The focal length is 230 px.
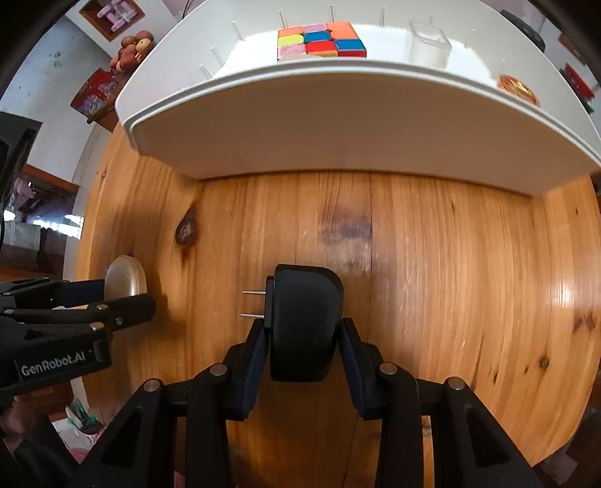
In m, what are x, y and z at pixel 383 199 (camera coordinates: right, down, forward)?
(0.046, -0.039, 0.126)

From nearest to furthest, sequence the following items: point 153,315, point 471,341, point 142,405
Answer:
point 142,405 < point 471,341 < point 153,315

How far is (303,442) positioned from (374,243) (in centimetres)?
13.0

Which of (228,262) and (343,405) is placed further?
(228,262)

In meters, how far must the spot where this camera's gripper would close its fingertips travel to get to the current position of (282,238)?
0.05

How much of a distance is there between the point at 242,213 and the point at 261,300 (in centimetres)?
5.5

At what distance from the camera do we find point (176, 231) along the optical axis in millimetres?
145

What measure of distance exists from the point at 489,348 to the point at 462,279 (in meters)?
0.05

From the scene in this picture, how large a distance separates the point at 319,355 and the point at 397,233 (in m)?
0.08

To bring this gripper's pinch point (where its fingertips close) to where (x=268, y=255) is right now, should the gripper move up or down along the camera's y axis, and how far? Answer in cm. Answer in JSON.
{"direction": "up", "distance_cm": 4.2}

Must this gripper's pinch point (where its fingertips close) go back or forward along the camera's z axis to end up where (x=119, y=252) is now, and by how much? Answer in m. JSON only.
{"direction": "forward", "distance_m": 0.026}

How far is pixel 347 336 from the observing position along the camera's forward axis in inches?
3.79

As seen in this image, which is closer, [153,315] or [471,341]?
[471,341]

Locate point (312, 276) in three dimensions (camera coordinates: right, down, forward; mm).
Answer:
(3, 5, 103)

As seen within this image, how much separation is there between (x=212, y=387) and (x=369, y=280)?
93 millimetres

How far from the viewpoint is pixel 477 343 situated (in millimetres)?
106

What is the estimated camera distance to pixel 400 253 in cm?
12.1

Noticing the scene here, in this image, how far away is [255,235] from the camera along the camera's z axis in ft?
0.44

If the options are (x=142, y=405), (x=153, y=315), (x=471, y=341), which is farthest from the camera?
(x=153, y=315)

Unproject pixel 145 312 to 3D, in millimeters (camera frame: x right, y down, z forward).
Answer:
(-104, 31, 125)

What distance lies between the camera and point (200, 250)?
0.14m

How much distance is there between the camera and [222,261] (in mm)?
137

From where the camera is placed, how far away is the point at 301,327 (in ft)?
0.33

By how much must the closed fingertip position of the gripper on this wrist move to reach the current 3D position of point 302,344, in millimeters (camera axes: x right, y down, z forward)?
(-2, -1, -28)

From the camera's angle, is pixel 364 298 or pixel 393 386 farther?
pixel 364 298

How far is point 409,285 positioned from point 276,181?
0.10 m

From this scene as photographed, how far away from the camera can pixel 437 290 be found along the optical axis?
0.377 feet
